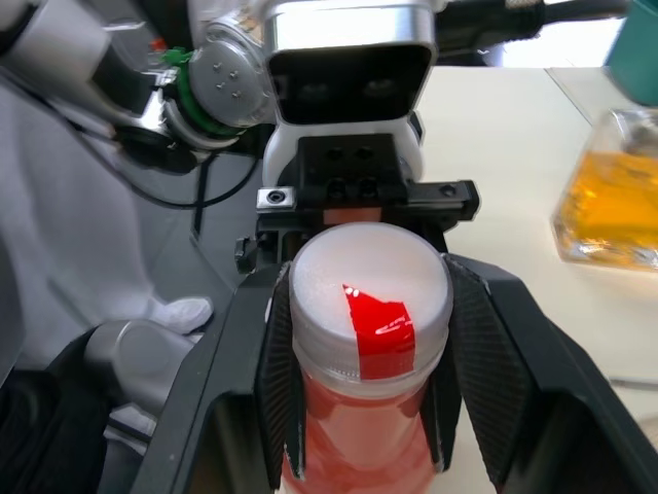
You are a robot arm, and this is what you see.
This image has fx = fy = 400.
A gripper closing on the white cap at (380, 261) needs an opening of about 33 mm.
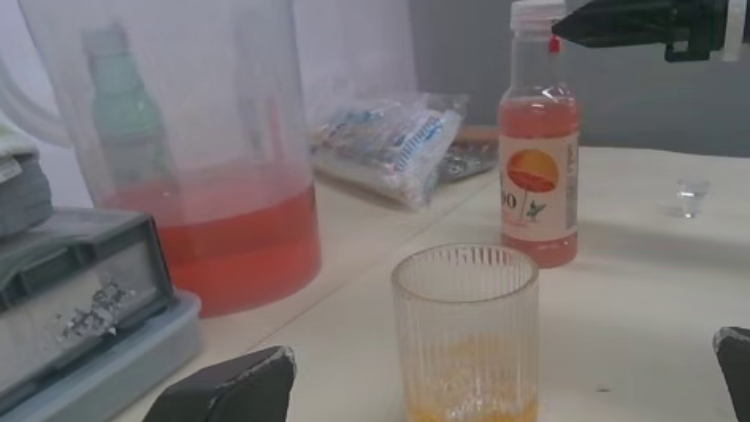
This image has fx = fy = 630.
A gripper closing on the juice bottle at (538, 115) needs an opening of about 57 mm.
